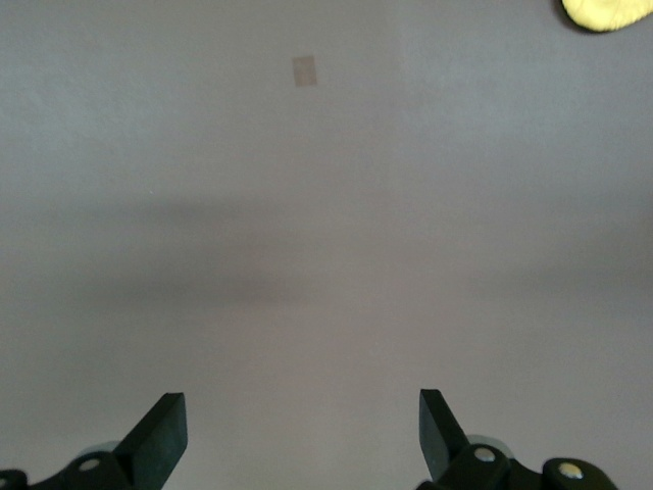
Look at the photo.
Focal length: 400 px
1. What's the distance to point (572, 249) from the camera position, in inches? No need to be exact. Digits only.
18
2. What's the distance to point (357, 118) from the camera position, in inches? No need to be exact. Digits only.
17
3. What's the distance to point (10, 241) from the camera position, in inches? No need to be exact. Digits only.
19
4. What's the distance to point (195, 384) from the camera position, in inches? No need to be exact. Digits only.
21
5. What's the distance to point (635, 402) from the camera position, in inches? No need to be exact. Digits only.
21
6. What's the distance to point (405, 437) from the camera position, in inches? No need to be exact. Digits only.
21
